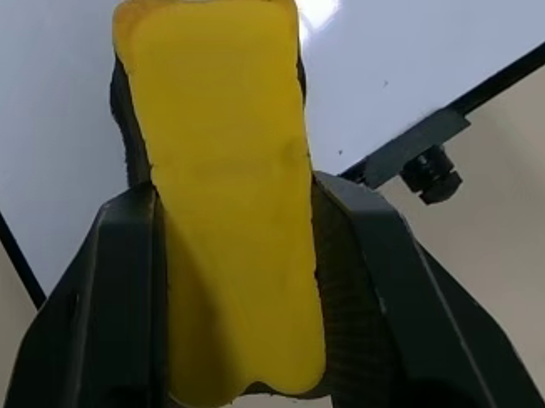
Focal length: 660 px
> how far is it the point at [271, 121] to the eraser located at [221, 178]
(in inches)
Around 0.4 inches
> The point at [278, 112] is how far from the camera (inches)?
Around 3.8 inches
> Depth to the point at [253, 169], please. (in inches)
Around 3.7 inches
> If you stretched a string from the point at [278, 112] straight to the point at [162, 82], how long would it be (inches)?
Around 0.7 inches
> Need depth of the eraser located at [221, 178] from the camera. (in inches)
Around 3.7 inches
> how far between the point at [214, 261] and the point at [229, 166]
(in inches)
Around 0.5 inches
> Camera distance of the point at [229, 166] (inches)?
Around 3.7 inches
